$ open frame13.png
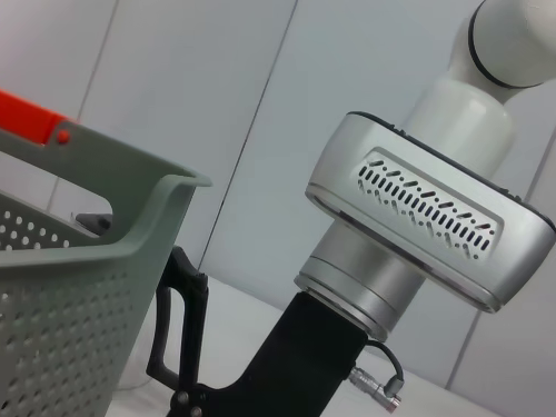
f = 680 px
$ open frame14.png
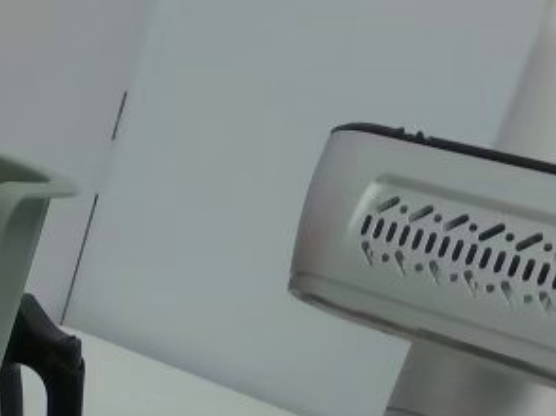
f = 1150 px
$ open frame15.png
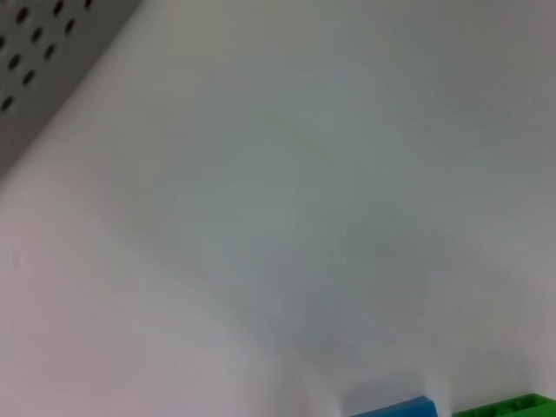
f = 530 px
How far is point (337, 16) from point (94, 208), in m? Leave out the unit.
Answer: 0.120
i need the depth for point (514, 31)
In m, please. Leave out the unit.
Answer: 0.214
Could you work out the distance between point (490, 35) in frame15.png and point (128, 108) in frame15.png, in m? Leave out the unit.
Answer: 0.145
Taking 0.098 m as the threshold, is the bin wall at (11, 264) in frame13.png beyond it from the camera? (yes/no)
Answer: yes
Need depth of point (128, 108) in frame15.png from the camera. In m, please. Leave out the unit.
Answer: 0.201
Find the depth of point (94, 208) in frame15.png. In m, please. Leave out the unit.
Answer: 0.195
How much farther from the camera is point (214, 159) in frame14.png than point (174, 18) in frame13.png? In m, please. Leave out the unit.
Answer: 0.199
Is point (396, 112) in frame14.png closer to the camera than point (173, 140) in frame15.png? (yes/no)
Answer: no
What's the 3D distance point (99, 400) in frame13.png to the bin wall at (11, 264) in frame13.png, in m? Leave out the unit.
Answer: 0.154
